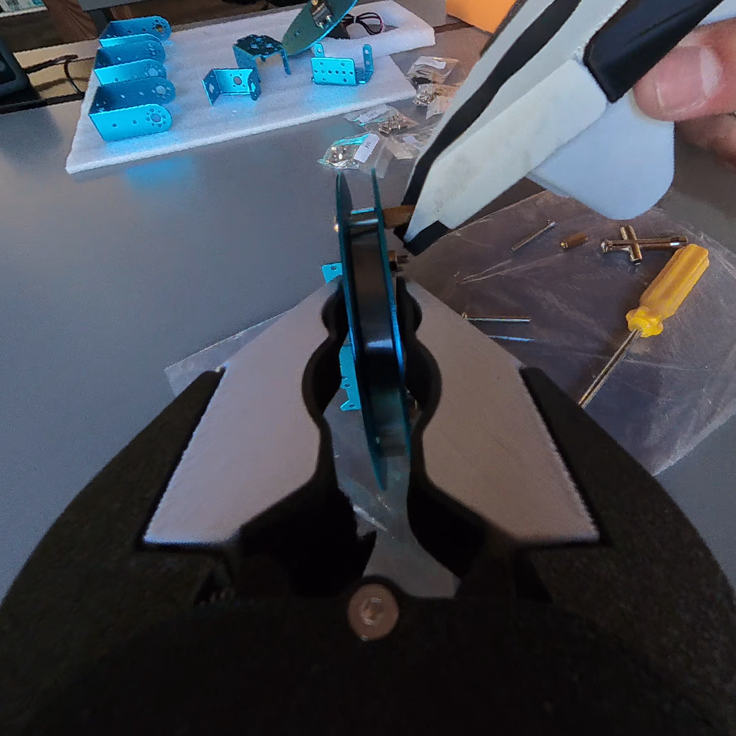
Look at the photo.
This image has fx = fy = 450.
Input: I'd like the distance from the camera to the spot at pixel x=45, y=132.
Output: About 41.5 cm.
Input: which one closer to camera, the spot at pixel x=635, y=598 or the spot at pixel x=69, y=143?
Output: The spot at pixel x=635, y=598.
Input: Guess how far the spot at pixel x=43, y=507 is from the lens.
Output: About 21.8 cm.
